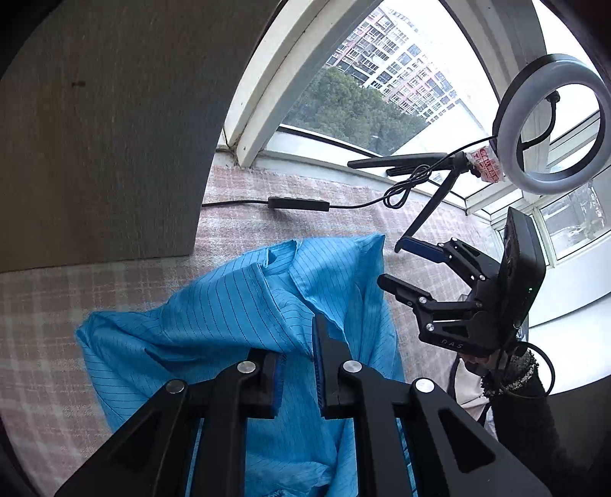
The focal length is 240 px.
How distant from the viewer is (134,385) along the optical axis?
0.097 meters

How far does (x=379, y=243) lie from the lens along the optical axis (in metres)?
0.202

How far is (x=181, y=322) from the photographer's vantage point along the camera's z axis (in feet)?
0.354

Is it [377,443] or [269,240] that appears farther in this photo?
[269,240]

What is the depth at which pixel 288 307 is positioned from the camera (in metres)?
0.129

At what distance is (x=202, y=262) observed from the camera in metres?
0.175

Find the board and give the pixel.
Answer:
[96, 134]

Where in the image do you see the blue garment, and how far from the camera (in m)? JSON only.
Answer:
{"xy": [229, 306], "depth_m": 0.109}

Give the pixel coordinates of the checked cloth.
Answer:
[46,306]

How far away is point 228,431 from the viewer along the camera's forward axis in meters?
0.043

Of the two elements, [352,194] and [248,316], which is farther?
[352,194]

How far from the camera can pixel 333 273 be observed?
6.90 inches

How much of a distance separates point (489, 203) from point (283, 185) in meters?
0.821

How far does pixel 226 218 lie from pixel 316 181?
13.0 centimetres

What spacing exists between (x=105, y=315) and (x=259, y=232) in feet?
0.483

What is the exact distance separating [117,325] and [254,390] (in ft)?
0.336

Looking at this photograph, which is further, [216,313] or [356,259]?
[356,259]

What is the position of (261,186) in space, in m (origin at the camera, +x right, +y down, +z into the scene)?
(-0.040, -0.073, 0.232)

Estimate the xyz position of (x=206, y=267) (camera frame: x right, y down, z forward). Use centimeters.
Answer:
(-7.4, 0.8, 17.5)

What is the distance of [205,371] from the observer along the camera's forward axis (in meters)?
0.118
